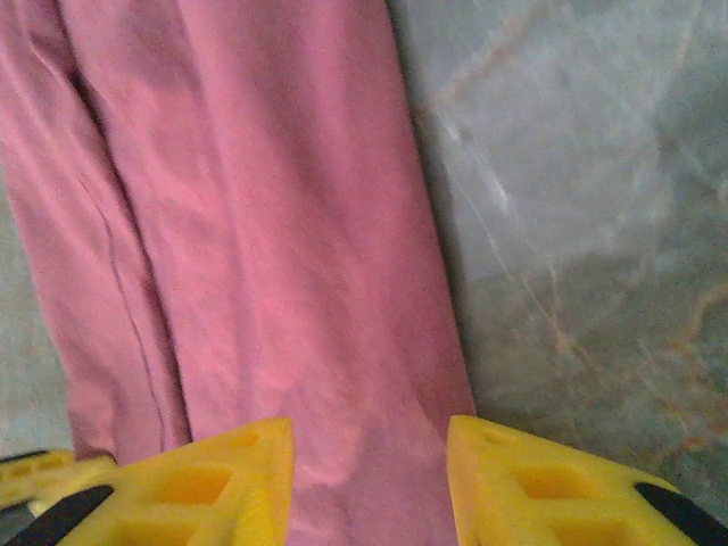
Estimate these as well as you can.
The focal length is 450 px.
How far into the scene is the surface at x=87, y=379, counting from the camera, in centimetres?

That's 22.1cm.

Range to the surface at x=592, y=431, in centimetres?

8.2cm.

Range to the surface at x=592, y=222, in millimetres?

It's 74mm away.

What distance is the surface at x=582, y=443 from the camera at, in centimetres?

8.3cm.

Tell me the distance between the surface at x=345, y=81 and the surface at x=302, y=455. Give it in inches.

It's about 3.9in.

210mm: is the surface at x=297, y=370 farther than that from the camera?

no

